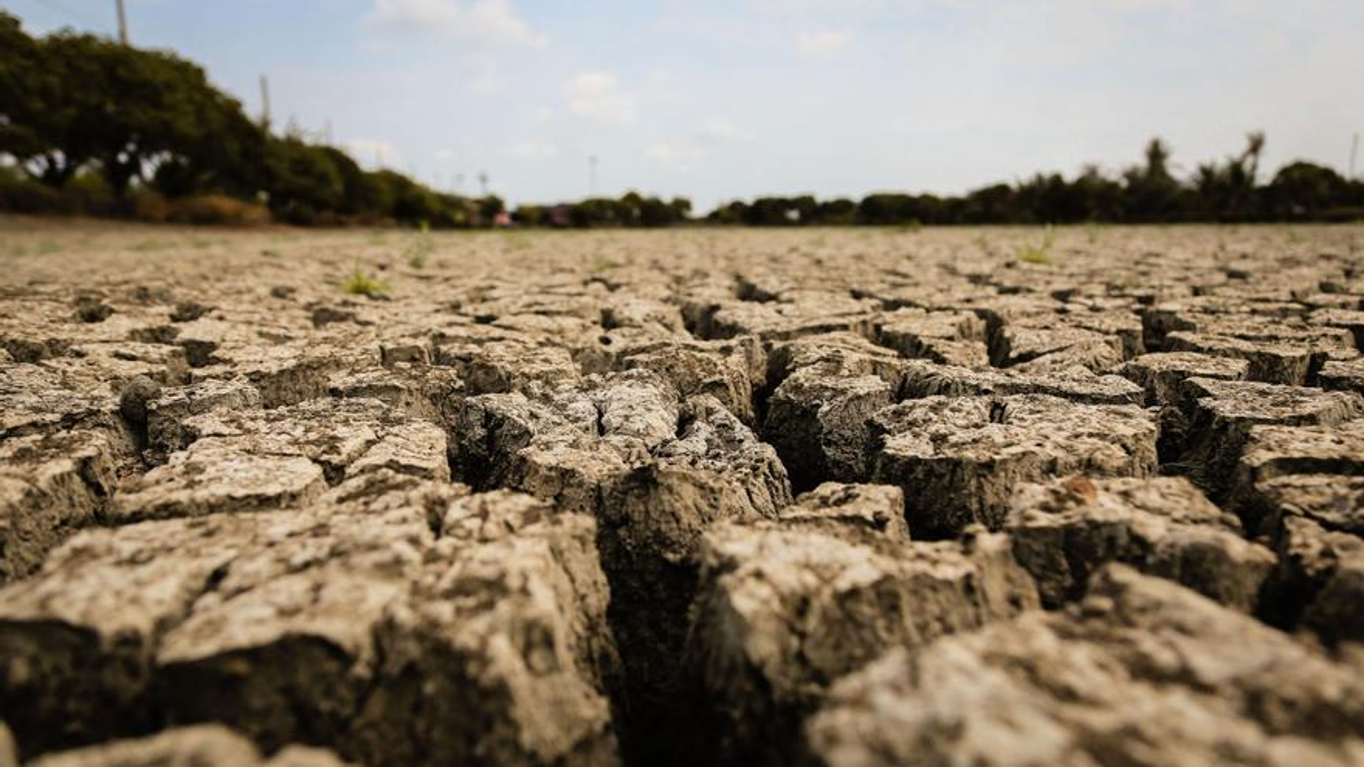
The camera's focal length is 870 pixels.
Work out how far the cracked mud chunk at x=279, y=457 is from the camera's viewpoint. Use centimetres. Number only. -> 50.0
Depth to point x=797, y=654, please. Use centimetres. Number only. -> 34.5
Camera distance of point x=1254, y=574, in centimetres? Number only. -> 38.2
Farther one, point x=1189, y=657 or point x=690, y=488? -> point x=690, y=488
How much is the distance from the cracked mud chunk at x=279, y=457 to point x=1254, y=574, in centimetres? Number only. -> 50.0
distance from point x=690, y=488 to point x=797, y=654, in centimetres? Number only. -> 14.9
